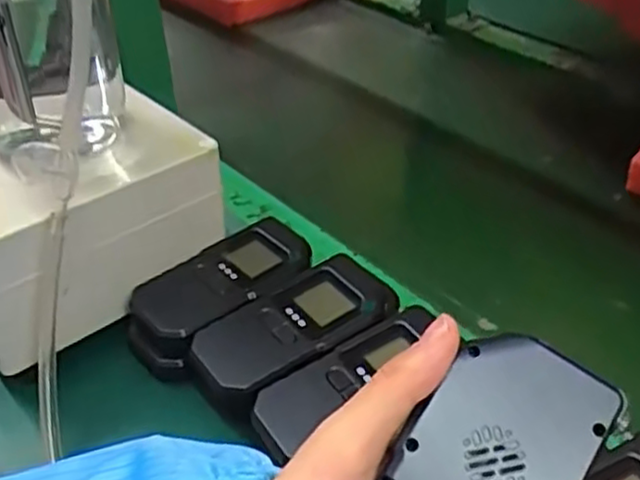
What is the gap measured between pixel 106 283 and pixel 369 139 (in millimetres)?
998

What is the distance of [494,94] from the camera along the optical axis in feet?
2.551

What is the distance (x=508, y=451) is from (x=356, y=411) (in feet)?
0.170

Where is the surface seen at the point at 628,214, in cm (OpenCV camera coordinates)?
(24.9, -2.1, 58.9)

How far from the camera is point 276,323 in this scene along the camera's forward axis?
40.3 centimetres

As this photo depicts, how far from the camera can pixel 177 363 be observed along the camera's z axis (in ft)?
1.347

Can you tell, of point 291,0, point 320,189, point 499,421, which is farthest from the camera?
point 320,189

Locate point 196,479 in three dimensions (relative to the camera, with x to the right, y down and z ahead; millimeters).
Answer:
(-44, 85, 255)

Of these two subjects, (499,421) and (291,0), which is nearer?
(499,421)

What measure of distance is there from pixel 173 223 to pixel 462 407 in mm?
240

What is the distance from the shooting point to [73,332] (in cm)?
41.4

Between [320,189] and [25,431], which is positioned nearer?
[25,431]

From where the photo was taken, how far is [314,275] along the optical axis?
1.415 feet

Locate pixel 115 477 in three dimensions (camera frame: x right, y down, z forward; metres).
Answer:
(-0.079, 0.092, 0.276)

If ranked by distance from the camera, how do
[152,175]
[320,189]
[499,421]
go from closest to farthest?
[499,421]
[152,175]
[320,189]

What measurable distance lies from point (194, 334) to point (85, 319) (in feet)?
0.220

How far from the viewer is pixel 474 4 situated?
0.839m

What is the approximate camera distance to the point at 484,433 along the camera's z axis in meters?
0.242

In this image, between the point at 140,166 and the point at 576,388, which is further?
the point at 140,166

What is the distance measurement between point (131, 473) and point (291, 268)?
19.1 cm

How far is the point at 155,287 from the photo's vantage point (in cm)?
43.5

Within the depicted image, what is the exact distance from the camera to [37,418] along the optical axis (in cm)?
41.8

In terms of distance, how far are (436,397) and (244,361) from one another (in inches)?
6.25
